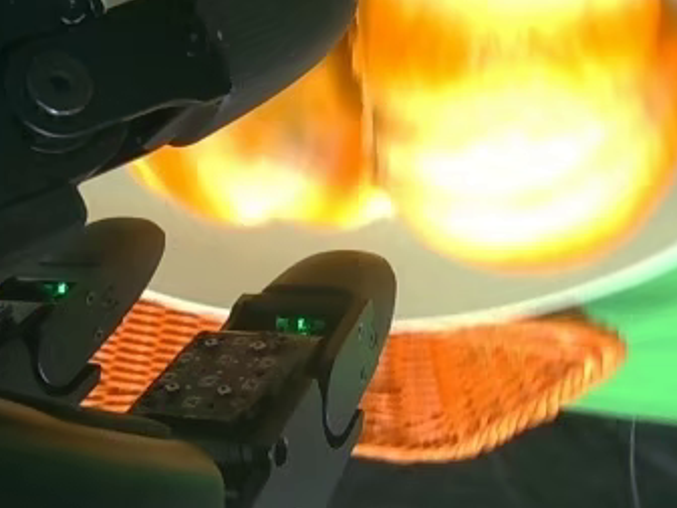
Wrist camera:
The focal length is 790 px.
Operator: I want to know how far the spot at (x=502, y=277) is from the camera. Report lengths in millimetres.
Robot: approximately 293 mm
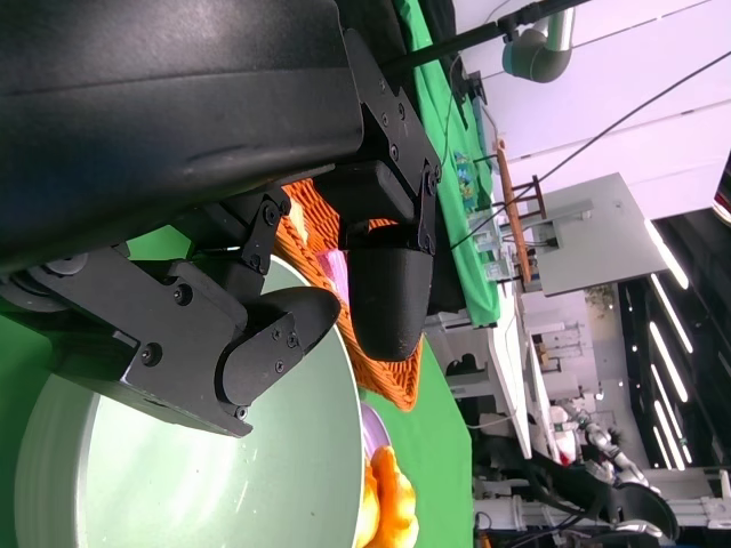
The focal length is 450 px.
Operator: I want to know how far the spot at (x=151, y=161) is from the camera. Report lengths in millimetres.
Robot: approximately 58 mm
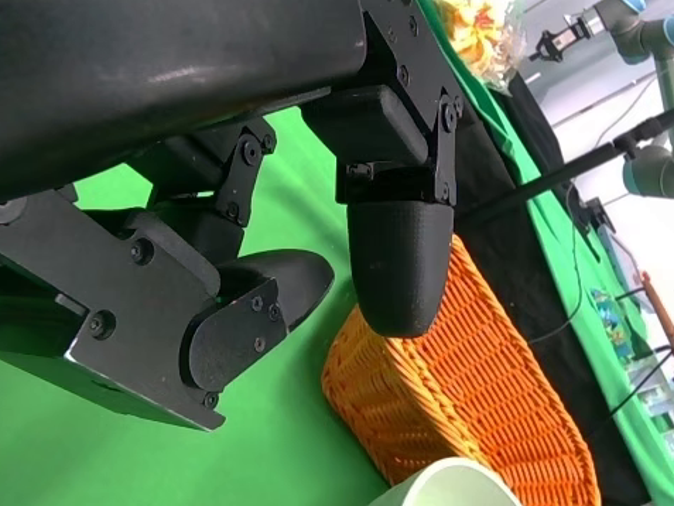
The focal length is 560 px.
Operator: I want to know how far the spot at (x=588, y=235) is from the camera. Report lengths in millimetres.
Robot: approximately 1331 mm
